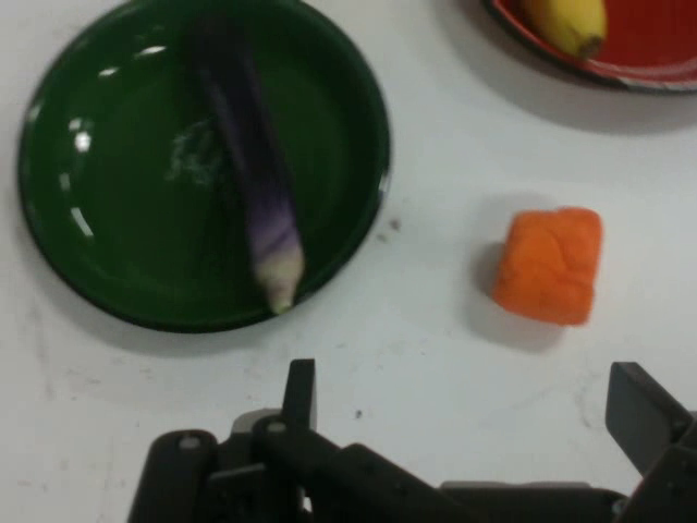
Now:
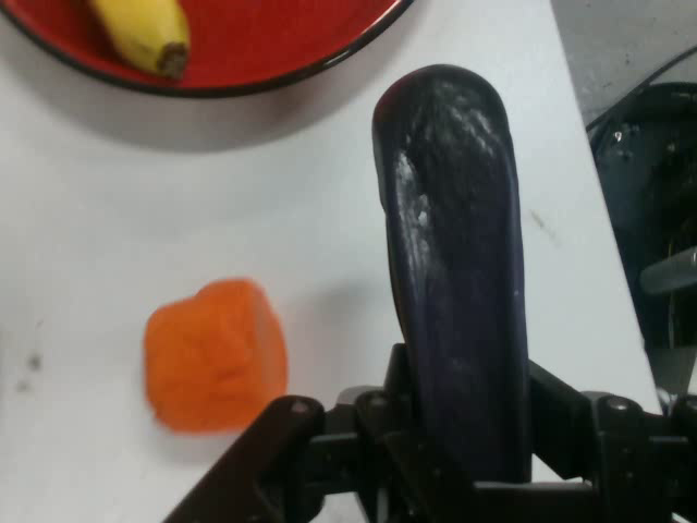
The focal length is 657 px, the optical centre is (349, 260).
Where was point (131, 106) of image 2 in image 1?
[522, 76]
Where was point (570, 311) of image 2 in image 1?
out of view
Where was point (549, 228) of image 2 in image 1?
out of view
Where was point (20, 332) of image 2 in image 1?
[392, 201]
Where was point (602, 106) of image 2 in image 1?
out of view
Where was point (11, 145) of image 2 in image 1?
[428, 74]
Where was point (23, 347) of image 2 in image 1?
[391, 211]
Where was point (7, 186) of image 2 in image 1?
[415, 100]
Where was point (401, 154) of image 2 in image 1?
out of view
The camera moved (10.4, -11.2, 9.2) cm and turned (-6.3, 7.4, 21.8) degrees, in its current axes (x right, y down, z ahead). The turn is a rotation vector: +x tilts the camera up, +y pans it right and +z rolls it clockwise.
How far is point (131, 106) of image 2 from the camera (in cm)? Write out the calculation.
In image 1: (522, 76)
Lens distortion: small
Without the rotation = (522, 76) rotated by (6.3, -7.4, -21.8) degrees = (345, -36)
Disparity in x = 345 - 131 = 214 px
Pixels from centre = 345 - 349 = -4 px
Depth = (focal length · move right - pixels from centre · move ahead) / disparity = (657 · 10.4 - (-4) · 9.2) / 214 = (6832.8 - (-36.8)) / 214 = 6869.6 / 214 = 32.1 cm
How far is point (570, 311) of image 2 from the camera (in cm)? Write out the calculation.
In image 1: out of view, so can't triangulate
Depth by eye ≈ 31.1 cm
